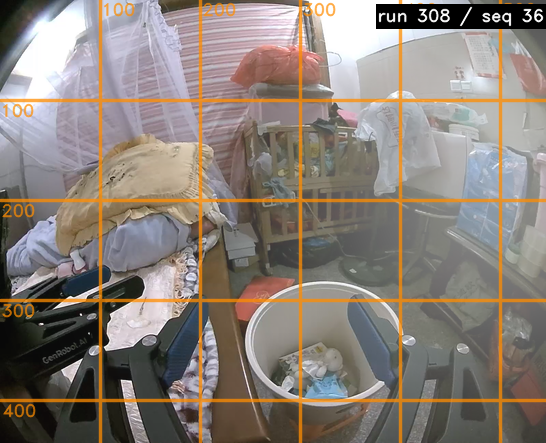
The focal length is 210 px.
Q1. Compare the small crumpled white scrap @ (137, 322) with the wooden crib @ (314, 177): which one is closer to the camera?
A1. The small crumpled white scrap

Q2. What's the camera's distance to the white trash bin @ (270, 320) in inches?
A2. 15.4 in

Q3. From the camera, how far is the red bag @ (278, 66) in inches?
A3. 34.9 in

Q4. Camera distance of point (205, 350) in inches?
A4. 11.0 in

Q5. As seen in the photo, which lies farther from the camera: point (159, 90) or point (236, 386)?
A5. Point (159, 90)

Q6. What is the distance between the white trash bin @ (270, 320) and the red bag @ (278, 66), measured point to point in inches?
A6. 49.2 in

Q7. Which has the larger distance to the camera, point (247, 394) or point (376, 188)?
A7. Point (376, 188)

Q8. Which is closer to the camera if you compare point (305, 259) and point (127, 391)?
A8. Point (127, 391)

